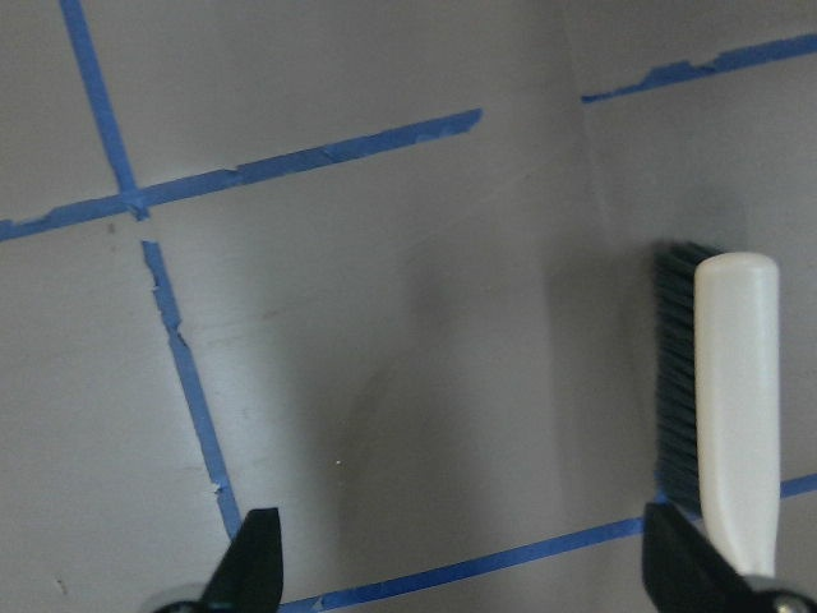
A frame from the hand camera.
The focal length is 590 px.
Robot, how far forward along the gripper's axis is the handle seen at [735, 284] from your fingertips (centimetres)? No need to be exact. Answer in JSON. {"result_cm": 11}
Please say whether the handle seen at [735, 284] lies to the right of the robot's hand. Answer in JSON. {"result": true}
